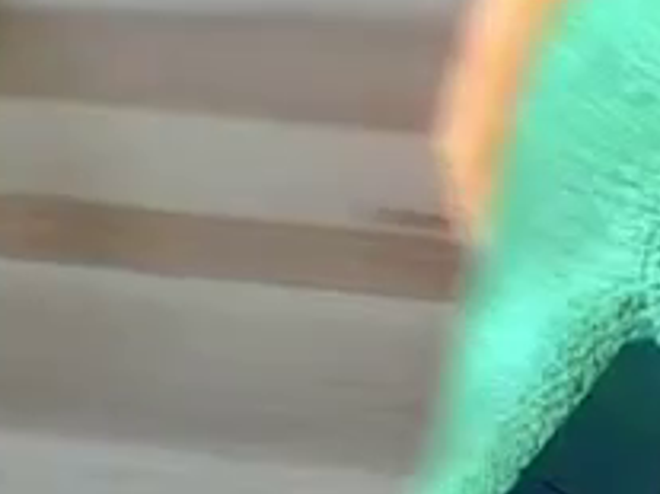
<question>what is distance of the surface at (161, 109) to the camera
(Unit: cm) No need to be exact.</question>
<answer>around 30 cm</answer>
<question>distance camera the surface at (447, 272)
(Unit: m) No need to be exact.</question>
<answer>around 0.27 m</answer>
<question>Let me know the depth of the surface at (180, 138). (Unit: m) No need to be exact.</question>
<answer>around 0.30 m</answer>
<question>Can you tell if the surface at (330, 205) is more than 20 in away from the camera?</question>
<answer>no</answer>
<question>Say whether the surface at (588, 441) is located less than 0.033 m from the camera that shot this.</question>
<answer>no</answer>
